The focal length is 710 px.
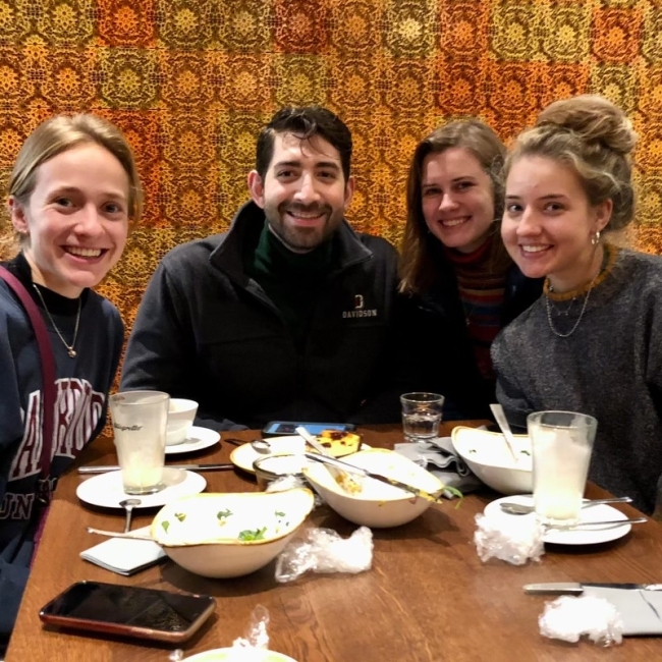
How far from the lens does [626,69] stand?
9.87ft

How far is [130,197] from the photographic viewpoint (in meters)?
1.64

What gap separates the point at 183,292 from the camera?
2.01 metres

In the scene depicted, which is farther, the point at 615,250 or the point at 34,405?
the point at 615,250

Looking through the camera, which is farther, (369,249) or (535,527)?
(369,249)

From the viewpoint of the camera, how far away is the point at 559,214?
5.20 ft

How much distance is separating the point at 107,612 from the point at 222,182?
7.37ft

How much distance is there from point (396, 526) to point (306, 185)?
128 centimetres

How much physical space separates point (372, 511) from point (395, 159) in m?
2.16

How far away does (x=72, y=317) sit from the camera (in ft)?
4.97

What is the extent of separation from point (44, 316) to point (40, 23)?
5.47 feet

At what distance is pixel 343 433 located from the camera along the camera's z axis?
132cm

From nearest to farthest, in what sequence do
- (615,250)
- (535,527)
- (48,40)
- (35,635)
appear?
(35,635) → (535,527) → (615,250) → (48,40)

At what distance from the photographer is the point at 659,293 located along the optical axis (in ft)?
4.81

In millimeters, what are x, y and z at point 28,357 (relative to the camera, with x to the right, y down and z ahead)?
(-577, 51, 1350)

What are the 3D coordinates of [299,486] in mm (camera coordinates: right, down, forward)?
(-48, 240, 1095)

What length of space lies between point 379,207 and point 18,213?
1.67 m

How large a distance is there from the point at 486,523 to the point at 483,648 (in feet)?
0.74

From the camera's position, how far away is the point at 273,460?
3.90 ft

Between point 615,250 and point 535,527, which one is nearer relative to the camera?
point 535,527

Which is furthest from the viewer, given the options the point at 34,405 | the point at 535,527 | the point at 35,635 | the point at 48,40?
the point at 48,40

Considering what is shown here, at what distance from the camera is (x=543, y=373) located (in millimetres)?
1582

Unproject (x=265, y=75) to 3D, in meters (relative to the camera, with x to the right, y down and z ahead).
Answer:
(-0.26, -0.99, 2.76)
